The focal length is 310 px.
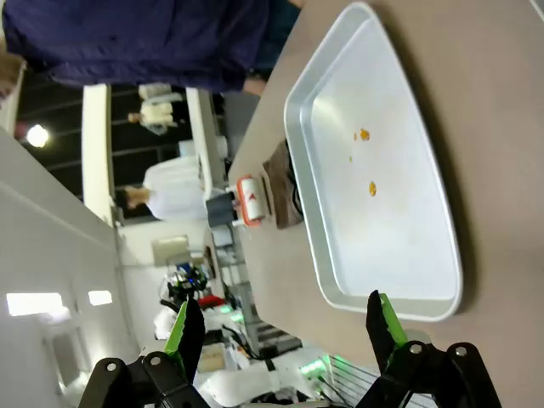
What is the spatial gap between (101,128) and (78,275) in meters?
3.089

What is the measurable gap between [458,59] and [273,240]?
0.676 meters

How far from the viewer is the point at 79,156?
16.455ft

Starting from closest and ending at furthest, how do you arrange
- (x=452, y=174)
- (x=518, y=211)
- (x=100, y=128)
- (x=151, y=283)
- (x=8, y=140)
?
(x=518, y=211)
(x=452, y=174)
(x=8, y=140)
(x=100, y=128)
(x=151, y=283)

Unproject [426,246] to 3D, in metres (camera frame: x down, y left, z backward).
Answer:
(0.037, -0.161, -0.296)

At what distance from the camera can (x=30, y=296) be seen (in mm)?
2124

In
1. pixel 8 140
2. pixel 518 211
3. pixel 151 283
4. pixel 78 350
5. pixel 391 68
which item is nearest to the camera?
pixel 518 211

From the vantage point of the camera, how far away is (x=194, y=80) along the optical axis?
72.2 cm

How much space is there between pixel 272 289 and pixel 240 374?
314 mm

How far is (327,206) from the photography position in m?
0.498

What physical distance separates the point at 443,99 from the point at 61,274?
385.6 cm

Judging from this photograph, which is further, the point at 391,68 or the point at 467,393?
the point at 391,68

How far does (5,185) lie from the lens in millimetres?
2009

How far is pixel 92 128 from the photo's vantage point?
16.949ft

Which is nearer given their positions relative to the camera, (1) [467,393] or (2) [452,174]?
(1) [467,393]

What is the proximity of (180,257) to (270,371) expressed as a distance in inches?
224.48

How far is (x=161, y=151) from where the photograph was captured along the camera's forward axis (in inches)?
228.39

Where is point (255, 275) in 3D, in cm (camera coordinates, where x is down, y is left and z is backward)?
(23.4, 6.0, -110.4)

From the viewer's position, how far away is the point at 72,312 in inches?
117.97

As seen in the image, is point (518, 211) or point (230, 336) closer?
point (518, 211)

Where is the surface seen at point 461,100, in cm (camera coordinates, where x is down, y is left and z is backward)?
(-9.5, -16.4, -22.2)

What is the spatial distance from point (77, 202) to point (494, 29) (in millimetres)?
4949

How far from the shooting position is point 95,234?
4693 mm
